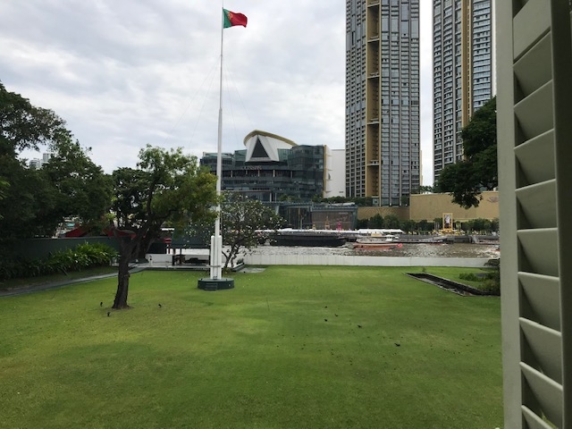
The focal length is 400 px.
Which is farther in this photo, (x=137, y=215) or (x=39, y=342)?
(x=137, y=215)

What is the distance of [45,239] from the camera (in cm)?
2041

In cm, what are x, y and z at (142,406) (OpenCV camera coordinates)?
(-173, 232, 484)

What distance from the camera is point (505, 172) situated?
169 cm

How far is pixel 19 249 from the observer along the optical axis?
731 inches

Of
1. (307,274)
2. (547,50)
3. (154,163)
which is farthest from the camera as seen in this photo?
(307,274)

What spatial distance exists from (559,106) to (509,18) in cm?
67

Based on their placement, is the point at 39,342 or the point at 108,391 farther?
the point at 39,342

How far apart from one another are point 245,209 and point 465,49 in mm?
75232

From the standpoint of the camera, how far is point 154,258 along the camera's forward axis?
2595 centimetres

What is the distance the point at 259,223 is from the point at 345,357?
627 inches

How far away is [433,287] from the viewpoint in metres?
15.7

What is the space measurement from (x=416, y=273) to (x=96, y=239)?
19392 mm

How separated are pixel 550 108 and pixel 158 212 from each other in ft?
39.0

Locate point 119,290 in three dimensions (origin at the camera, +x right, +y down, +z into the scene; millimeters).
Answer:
(-4606, 2112, 11070)

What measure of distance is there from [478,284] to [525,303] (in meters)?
16.1

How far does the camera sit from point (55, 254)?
19.8m

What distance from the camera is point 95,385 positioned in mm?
5473

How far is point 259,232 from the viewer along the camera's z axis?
2509cm

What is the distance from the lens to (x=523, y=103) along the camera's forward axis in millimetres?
1535

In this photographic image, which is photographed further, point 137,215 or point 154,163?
point 137,215

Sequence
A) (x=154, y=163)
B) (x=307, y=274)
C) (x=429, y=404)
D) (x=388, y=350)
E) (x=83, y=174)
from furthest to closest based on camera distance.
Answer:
(x=307, y=274)
(x=83, y=174)
(x=154, y=163)
(x=388, y=350)
(x=429, y=404)

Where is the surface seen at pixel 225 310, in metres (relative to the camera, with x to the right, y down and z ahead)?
(-1.64, 2.61, 10.90)
